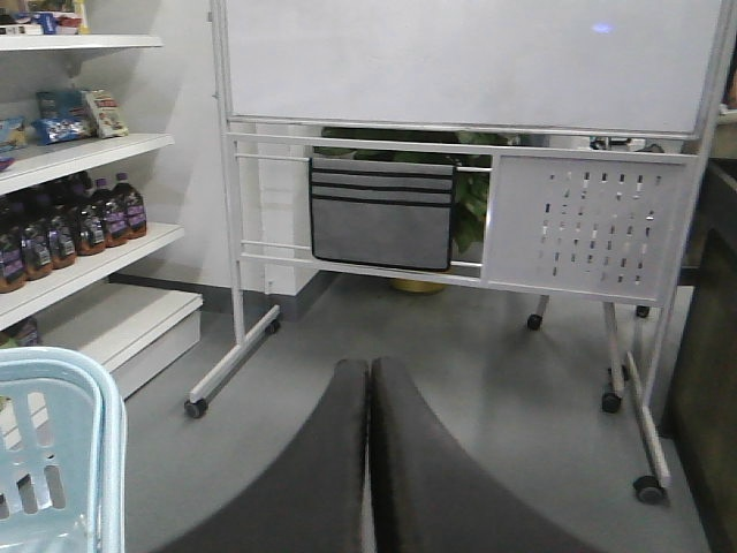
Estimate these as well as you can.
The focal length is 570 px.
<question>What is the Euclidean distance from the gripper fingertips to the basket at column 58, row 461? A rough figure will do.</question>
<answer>31 centimetres</answer>
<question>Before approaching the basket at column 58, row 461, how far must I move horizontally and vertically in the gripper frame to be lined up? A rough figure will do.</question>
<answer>left: 18 centimetres and down: 17 centimetres</answer>
